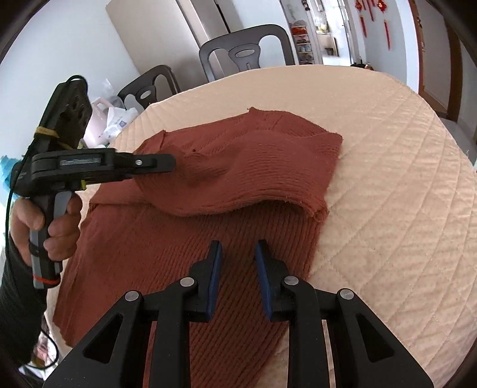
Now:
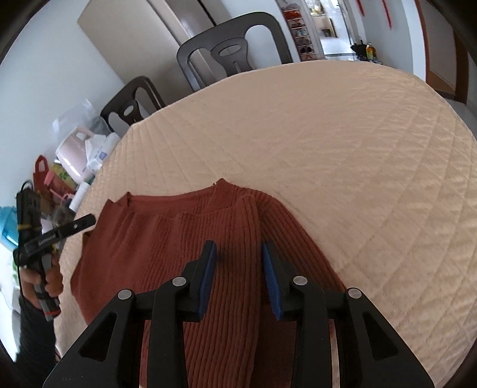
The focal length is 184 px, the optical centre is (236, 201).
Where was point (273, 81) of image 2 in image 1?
[281, 74]
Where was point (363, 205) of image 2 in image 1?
[339, 116]
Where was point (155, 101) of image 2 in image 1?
[173, 87]
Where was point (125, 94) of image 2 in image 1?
[145, 79]
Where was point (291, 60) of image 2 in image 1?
[294, 66]
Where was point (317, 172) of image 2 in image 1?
[311, 107]
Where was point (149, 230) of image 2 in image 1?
[192, 139]
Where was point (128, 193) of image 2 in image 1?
[164, 131]
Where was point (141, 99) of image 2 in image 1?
[160, 85]
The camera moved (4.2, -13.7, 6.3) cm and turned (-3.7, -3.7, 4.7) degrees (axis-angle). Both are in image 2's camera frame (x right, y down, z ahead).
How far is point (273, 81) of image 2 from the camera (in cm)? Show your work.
In image 1: (281, 74)
Lens distortion: too large to triangulate
Depth by eye ~ 28.7 cm
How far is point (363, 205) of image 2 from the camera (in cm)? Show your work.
In image 1: (339, 116)
Lens distortion: too large to triangulate
Depth by eye ~ 11.3 cm
